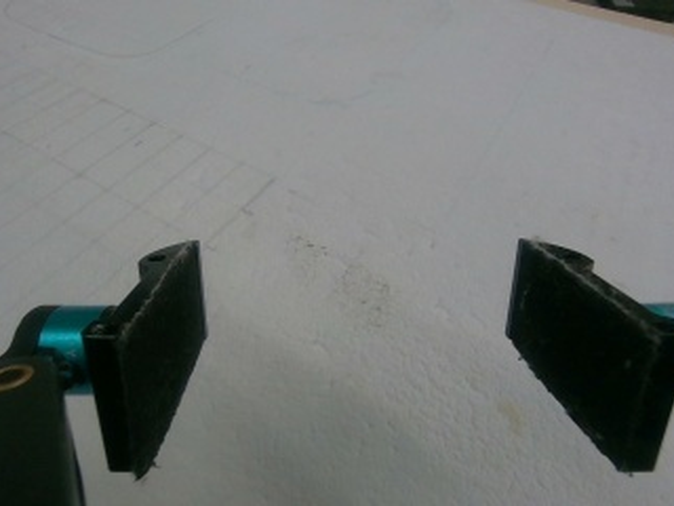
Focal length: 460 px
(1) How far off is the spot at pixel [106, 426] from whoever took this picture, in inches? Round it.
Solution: Approximately 3 inches.
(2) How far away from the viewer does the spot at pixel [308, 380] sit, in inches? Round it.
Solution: Maybe 6 inches.
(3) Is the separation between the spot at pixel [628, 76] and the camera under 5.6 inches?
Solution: no
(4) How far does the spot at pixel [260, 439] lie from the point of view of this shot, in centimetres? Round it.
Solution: Somewhere near 14 centimetres.
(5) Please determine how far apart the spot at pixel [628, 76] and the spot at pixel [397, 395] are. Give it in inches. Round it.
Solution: About 10 inches, straight-line.
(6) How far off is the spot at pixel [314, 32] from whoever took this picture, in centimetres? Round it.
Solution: The spot at pixel [314, 32] sits about 30 centimetres away.
